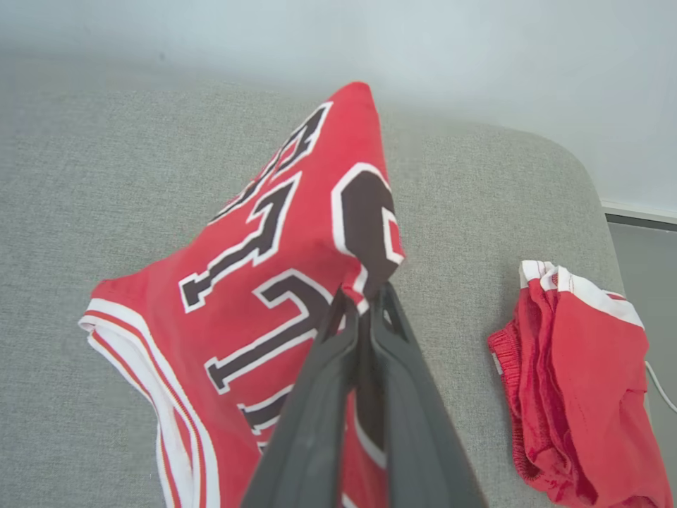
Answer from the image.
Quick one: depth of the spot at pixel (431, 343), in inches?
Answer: 10.1
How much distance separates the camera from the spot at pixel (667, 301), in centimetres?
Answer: 69.4
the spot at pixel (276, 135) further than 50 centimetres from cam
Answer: no
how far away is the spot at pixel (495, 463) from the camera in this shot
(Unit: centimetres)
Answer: 23.0
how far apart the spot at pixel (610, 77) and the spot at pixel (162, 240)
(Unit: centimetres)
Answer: 56.2
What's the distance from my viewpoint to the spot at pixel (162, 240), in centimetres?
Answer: 26.5
